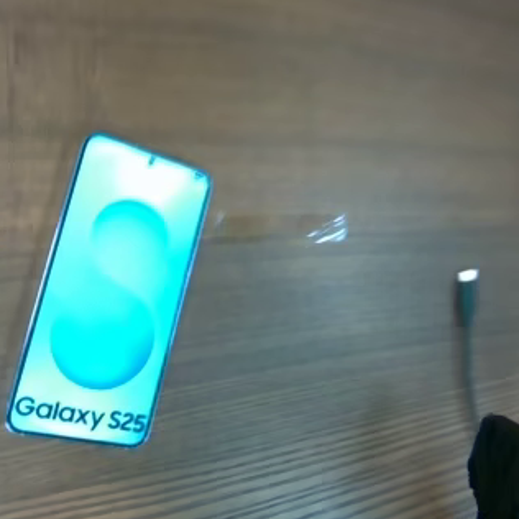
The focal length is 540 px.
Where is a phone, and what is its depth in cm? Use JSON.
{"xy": [109, 303], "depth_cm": 26.1}
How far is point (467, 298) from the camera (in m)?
0.383
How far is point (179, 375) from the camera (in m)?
0.285
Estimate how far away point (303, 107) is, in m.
0.320
